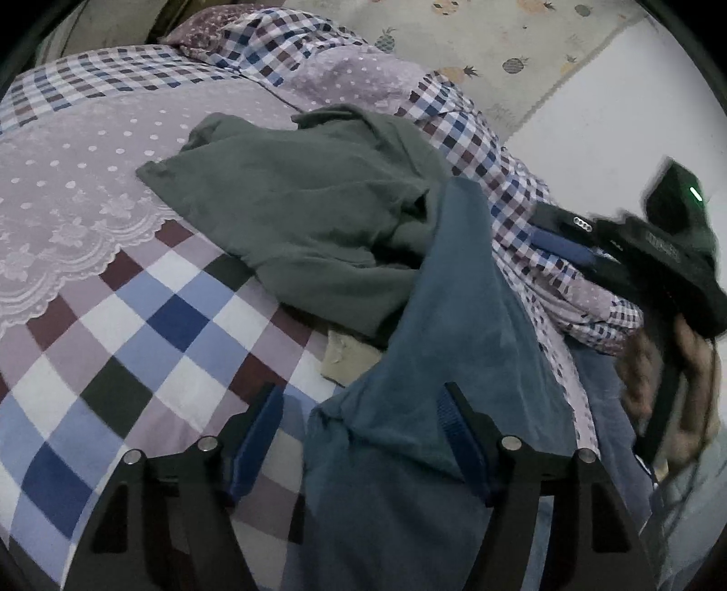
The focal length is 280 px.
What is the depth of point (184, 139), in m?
0.187
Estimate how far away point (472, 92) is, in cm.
70.6
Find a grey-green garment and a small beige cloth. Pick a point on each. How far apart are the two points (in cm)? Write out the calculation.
Grey-green garment: pixel (329, 206), depth ≈ 14.5 cm
Small beige cloth: pixel (346, 360), depth ≈ 15.4 cm
Difference in the image plane ≈ 8.5 cm
Depth difference = 15.4 - 14.5 = 0.9 cm
Distance = sqrt(difference in the image plane^2 + depth difference^2) = sqrt(8.5^2 + 0.9^2) = 8.5 cm
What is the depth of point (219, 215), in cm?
14.8
